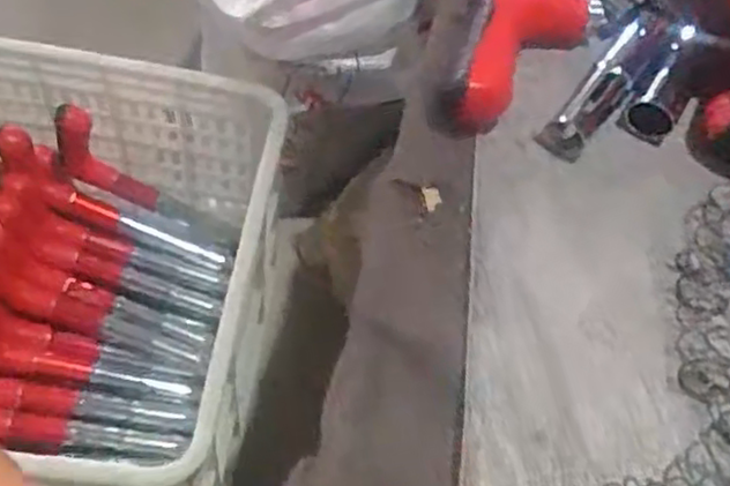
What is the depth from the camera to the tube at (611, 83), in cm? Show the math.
Opposite edges: (663, 17), (556, 157)
True size across the line of sight ≈ 11.1 cm
Size in the image = √((663 - 556)² + (157 - 17)²) = 176 px
Focal length ≈ 780 px
Depth = focal length · true size / size in the image = 780 · 11.1 / 176 = 49.2 cm
